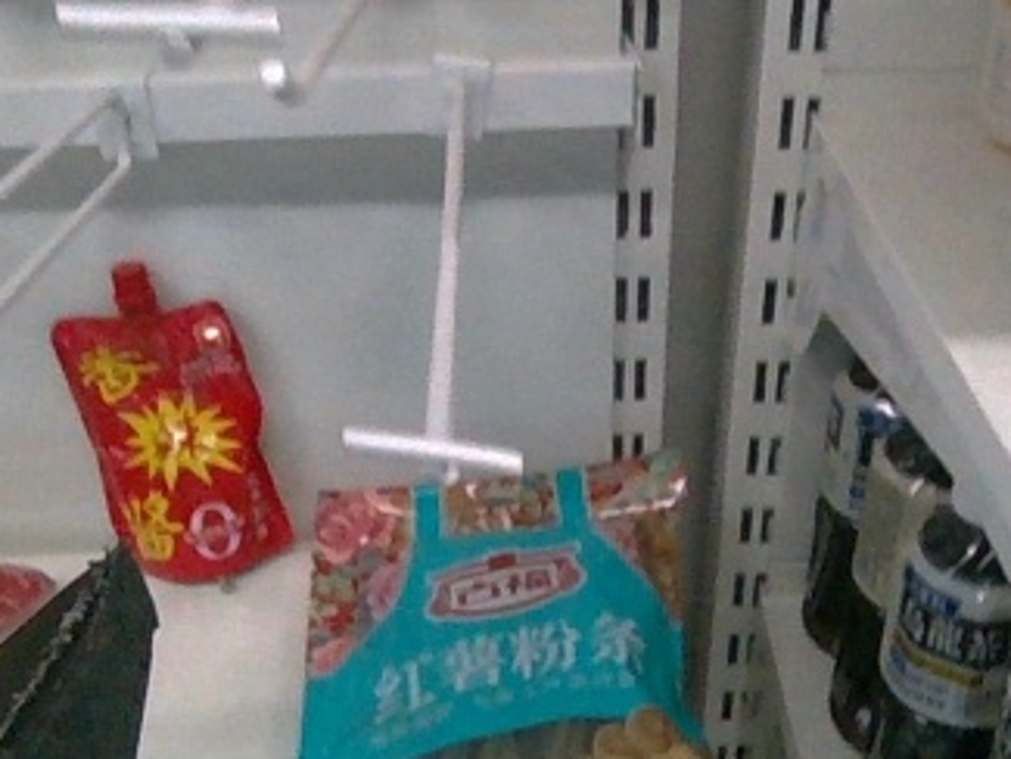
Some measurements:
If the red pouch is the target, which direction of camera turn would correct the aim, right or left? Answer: Left.
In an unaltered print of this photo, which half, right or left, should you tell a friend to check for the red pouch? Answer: Left.
